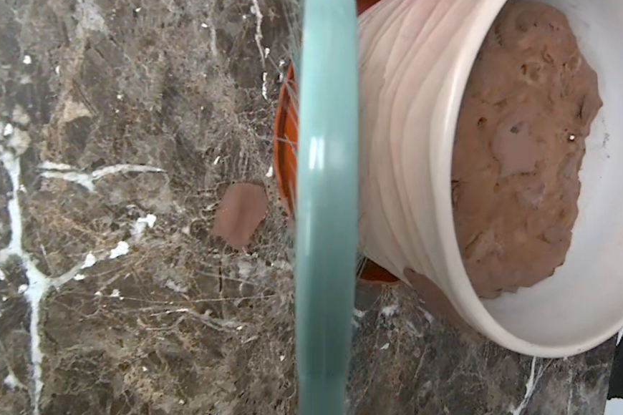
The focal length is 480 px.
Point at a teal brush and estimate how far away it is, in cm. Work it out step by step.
Position in the image: (319, 210)
Edge pixels: (295, 247), (357, 247)
Apparent size = 357 - 295 = 62 px
True size ≈ 1.0 cm
Depth = focal length * true size / apparent size = 480 * 1.0 / 62 = 7.7 cm
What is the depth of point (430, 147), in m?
0.204
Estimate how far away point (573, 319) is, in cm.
27.9
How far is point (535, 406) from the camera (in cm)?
51.5
